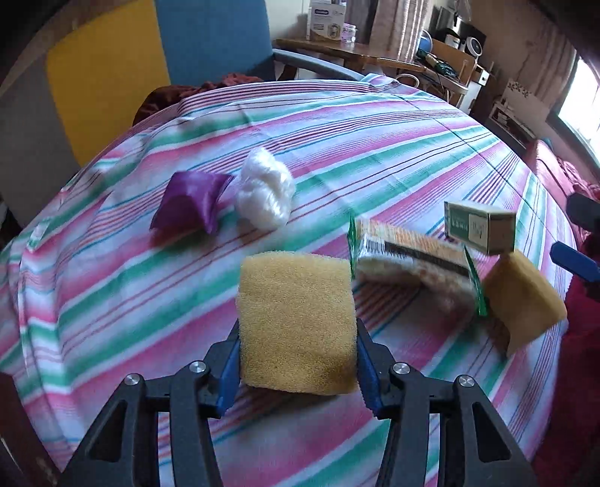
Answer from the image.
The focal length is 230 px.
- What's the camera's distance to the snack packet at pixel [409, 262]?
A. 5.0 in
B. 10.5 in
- A. 5.0 in
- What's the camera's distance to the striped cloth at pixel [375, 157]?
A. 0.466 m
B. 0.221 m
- B. 0.221 m
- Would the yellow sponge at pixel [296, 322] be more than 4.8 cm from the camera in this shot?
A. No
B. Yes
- B. Yes
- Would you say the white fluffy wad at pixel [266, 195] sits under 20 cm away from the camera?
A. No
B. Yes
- B. Yes
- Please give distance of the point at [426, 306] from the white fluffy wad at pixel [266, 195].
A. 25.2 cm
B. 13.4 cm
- B. 13.4 cm
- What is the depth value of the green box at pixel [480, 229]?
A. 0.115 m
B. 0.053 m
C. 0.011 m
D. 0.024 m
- A. 0.115 m
